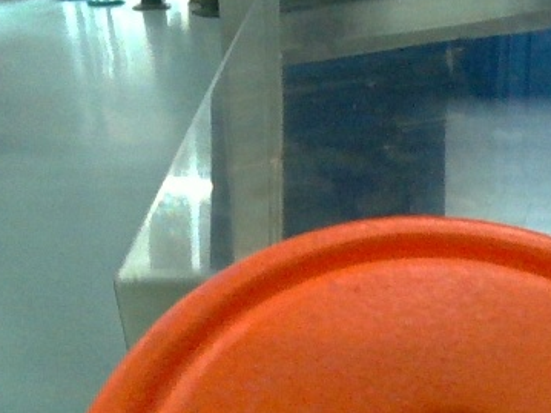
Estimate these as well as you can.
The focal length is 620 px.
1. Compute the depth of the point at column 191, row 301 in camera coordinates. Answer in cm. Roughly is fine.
About 8cm
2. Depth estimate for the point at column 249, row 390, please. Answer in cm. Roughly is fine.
About 7cm
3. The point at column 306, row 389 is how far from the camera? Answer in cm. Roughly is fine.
About 7cm
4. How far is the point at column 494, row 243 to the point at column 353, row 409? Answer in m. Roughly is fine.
About 0.03m
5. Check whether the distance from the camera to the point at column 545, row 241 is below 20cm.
Yep
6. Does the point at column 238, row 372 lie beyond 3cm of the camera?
Yep
